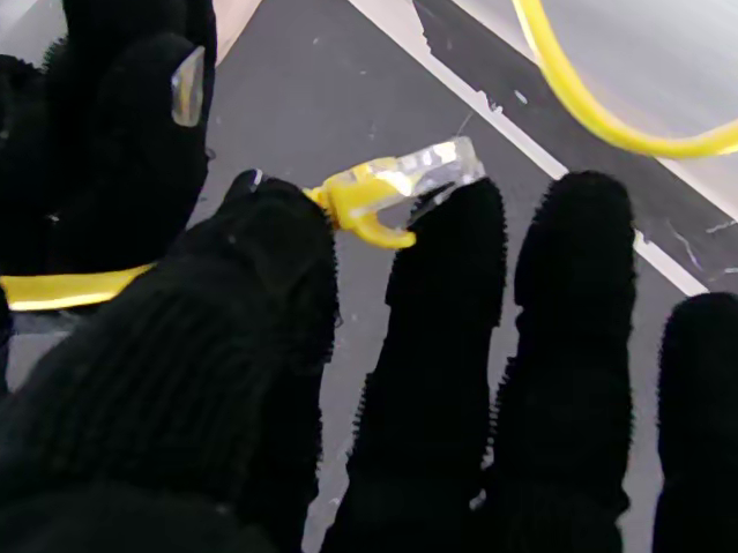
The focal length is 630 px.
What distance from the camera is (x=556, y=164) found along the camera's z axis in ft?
1.690

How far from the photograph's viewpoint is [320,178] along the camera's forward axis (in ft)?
2.028

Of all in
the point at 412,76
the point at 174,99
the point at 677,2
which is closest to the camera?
the point at 174,99

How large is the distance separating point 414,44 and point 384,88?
0.156 feet

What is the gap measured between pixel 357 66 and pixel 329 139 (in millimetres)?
75

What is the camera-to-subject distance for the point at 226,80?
2.242 ft

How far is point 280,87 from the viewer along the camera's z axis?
0.650 meters

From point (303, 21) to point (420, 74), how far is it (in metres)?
0.154

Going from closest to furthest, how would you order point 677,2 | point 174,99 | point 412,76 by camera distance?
point 174,99
point 677,2
point 412,76

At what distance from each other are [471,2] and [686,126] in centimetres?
20.9

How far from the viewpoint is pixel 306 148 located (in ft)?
2.068

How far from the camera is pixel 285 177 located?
0.638 meters

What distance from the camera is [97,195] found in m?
0.118

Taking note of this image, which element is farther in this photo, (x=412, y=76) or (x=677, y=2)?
(x=412, y=76)

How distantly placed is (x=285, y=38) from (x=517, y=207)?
310 millimetres

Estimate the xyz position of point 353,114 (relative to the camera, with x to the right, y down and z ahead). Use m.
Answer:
(-0.015, -0.156, 0.608)

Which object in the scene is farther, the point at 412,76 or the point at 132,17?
the point at 412,76

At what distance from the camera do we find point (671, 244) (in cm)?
46.9

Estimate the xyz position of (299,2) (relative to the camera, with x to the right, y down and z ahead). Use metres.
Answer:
(-0.072, -0.284, 0.649)

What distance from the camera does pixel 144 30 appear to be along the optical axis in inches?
4.38

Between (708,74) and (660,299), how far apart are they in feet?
0.719

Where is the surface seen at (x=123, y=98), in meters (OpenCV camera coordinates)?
(-0.042, -0.031, 0.107)
